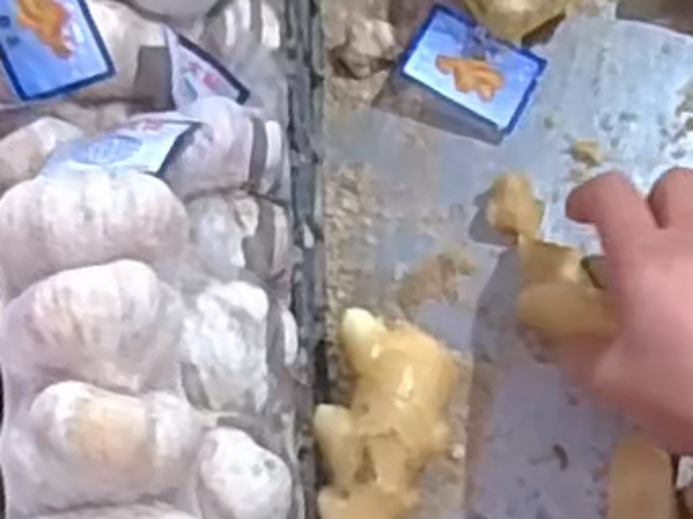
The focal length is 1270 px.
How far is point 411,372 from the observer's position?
0.54m

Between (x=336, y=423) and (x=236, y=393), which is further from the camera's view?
(x=336, y=423)

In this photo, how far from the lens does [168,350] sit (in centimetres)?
43.2

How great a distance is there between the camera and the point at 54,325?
1.358 ft

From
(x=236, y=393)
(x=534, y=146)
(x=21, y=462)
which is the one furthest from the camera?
(x=534, y=146)

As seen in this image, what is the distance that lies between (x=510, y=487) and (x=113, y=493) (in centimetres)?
20.0

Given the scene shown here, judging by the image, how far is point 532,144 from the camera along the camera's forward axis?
22.72 inches

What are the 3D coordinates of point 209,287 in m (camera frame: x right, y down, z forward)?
(-0.051, 0.010, 0.484)

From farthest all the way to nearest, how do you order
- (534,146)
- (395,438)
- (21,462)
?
(534,146), (395,438), (21,462)

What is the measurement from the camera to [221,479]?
1.445 ft

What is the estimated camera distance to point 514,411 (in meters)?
0.55

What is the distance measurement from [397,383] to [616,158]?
0.471 feet

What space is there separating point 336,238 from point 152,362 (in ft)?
0.57

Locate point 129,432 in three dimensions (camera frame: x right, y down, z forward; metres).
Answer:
(-0.066, 0.053, 0.402)

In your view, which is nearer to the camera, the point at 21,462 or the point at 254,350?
the point at 21,462

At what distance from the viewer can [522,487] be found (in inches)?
21.39

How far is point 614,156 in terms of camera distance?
0.57 m

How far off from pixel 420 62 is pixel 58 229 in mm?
217

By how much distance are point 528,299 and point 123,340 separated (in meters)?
0.19

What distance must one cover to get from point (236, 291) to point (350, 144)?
0.447ft

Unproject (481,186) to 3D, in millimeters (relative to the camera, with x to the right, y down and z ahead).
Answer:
(62, -33, 579)

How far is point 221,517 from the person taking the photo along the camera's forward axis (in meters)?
0.44

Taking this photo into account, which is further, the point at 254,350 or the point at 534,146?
the point at 534,146
